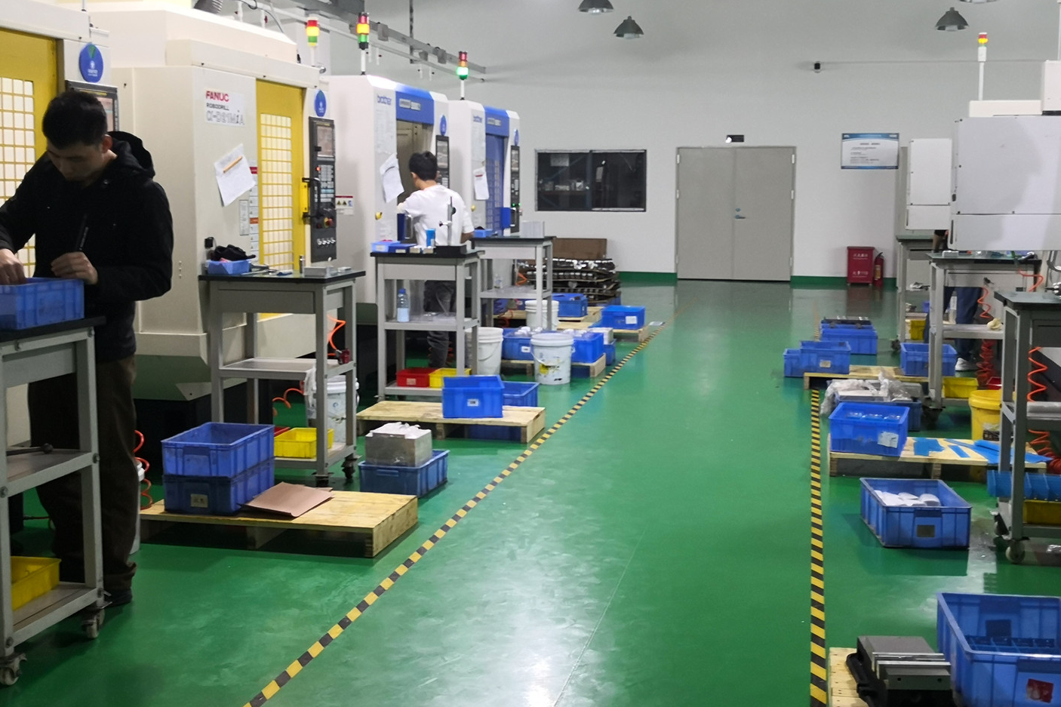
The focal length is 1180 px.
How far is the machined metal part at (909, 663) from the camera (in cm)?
315.7
